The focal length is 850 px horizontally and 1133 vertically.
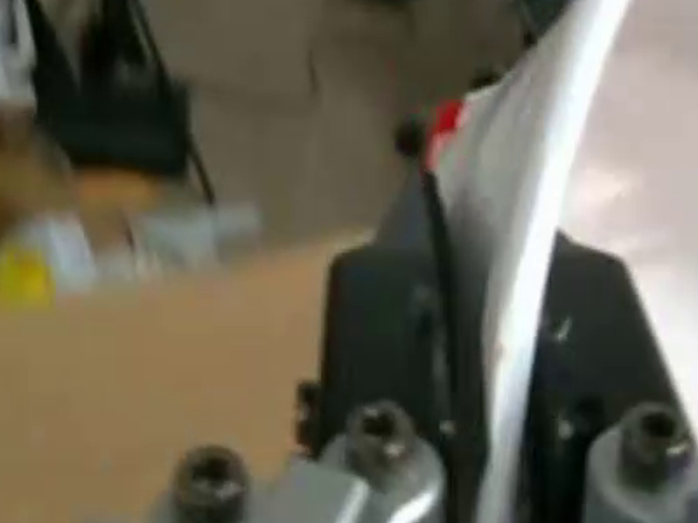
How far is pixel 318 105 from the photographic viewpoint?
223.3 cm

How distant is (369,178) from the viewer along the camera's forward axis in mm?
2051

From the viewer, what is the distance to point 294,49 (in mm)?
2405

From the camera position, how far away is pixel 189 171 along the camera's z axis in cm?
186.8

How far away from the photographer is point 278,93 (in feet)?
7.360

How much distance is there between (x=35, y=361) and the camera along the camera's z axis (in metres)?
0.558

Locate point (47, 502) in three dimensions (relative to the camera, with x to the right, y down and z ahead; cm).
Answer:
(-17.0, 10.3, 49.0)

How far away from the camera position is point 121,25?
6.594ft

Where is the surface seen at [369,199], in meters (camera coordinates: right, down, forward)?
(0.052, -0.111, 1.992)

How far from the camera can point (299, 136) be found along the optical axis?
2123mm

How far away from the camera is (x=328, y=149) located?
210.7 cm
